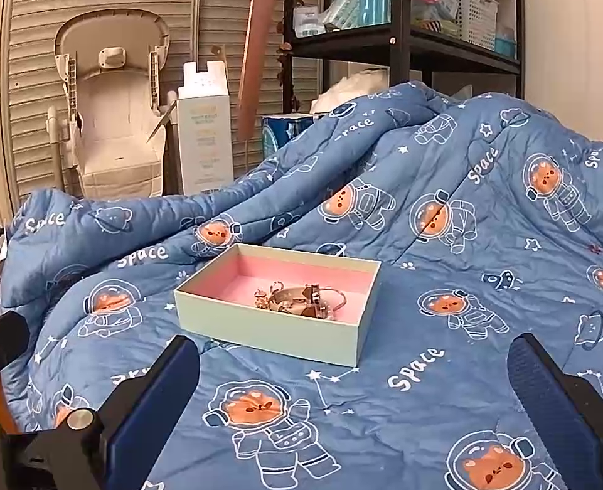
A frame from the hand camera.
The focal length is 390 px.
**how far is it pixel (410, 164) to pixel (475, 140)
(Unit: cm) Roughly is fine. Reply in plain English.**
About 11 centimetres.

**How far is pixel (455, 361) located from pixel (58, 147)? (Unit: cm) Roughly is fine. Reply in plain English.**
About 145 centimetres, straight-line.

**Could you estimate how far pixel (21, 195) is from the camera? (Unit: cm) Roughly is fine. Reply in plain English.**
128 centimetres, roughly.

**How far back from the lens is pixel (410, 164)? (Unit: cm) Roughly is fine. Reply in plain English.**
The depth is 55 centimetres.

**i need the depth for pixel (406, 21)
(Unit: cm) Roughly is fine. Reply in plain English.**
The camera is 78 centimetres from pixel (406, 21).

